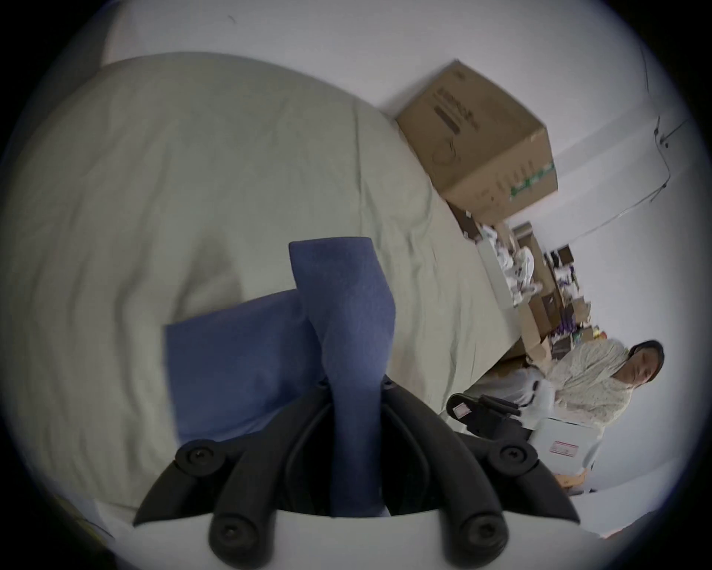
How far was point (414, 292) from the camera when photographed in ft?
1.240

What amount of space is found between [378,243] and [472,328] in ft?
1.081

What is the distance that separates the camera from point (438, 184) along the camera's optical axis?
704 mm

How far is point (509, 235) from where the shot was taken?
3.804ft

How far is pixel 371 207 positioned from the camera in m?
0.396

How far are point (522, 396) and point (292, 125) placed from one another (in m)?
1.138

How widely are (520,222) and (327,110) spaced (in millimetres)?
2628

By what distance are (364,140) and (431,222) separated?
12.19 inches

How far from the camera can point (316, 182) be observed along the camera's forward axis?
1.103 ft

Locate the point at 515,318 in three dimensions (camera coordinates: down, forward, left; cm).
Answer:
(15.0, 77.8, -72.8)

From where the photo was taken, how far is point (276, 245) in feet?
0.830

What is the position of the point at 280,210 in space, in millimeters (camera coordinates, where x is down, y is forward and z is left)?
(-106, 274, 106)

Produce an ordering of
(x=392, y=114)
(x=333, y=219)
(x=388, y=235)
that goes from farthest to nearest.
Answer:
(x=392, y=114) > (x=388, y=235) > (x=333, y=219)

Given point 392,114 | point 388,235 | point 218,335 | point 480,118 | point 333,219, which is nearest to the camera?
point 218,335

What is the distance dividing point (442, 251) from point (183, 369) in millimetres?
555

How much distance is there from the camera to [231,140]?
0.858 ft

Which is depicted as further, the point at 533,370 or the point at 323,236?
the point at 533,370

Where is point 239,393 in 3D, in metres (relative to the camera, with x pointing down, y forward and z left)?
(0.096, 0.154, 0.104)

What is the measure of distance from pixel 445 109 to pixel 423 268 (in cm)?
78.3

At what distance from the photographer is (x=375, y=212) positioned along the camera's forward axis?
396 mm

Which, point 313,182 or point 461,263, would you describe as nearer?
point 313,182

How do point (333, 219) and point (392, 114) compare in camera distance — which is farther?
point (392, 114)

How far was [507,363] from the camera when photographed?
40.06 inches
